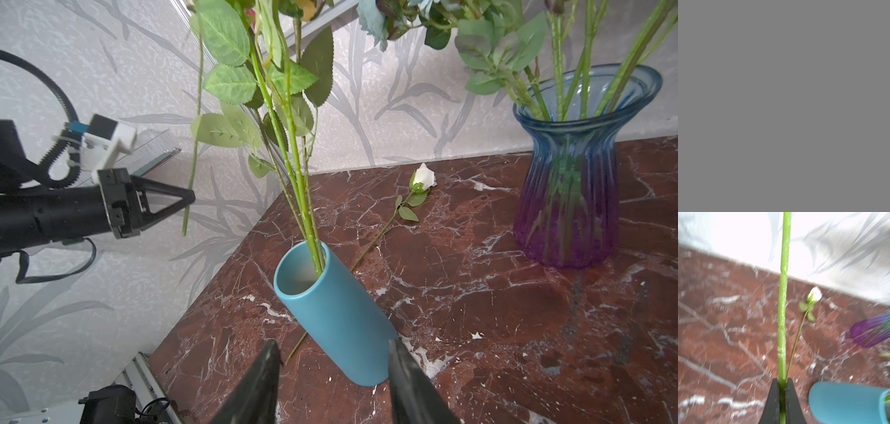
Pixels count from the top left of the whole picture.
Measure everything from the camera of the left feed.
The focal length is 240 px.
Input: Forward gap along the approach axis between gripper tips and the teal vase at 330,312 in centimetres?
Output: Around 11.5 cm
